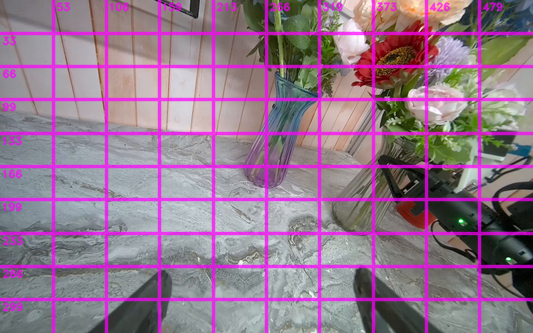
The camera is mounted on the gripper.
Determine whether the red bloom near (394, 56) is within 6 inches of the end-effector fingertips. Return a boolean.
False
